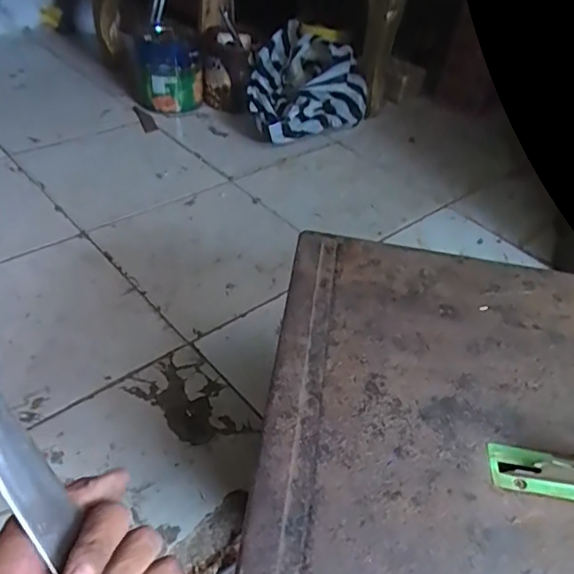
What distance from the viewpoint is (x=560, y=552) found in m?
0.323

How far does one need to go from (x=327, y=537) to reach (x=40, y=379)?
468 mm

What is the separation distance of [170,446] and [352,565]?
34.3 centimetres

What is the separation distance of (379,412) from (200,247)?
55.7cm

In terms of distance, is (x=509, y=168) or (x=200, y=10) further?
(x=200, y=10)

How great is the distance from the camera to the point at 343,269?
1.599 feet

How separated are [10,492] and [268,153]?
0.937m

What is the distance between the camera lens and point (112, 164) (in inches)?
43.58

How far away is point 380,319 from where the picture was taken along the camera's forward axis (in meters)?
0.446

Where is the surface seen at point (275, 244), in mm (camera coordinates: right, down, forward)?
(-20, -71, 901)

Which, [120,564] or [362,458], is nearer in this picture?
[120,564]

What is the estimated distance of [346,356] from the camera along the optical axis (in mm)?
417

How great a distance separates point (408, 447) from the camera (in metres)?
0.365

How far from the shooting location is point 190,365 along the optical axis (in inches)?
27.44

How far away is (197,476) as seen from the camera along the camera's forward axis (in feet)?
1.926

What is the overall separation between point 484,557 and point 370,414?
111 mm

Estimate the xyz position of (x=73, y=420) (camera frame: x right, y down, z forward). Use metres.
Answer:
(-0.247, 0.155, 0.619)

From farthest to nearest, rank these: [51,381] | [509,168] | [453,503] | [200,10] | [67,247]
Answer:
[200,10]
[509,168]
[67,247]
[51,381]
[453,503]

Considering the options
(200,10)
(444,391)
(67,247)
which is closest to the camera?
(444,391)

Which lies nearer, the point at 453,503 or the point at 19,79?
the point at 453,503

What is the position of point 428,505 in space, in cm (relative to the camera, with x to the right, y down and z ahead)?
(8.9, 13.8, 33.6)

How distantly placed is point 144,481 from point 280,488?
289 millimetres

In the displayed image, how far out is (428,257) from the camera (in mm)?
511
